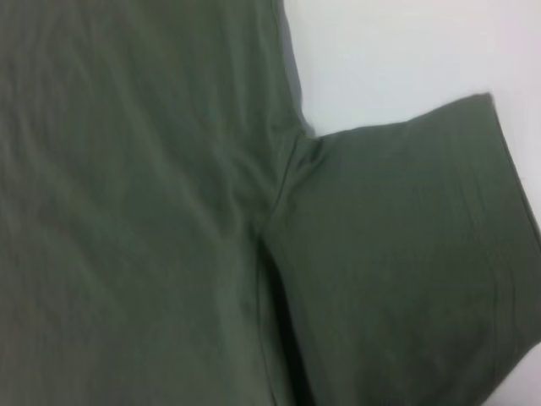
### What's the camera's distance to the surface at 319,282?
~23.2cm

### Report the depth value at the surface at 291,98.
~26.5cm

### From this vantage point, how far off is the surface at 463,145?
~21.4cm

### Given 50cm, is the surface at 390,101 nearer the camera than that? (yes/no)
yes

### depth check: the surface at 281,348 beyond the surface at 18,205? (yes/no)
no

### Does the surface at 48,16 fall at a range of less than 90cm from the camera? (yes/no)
yes

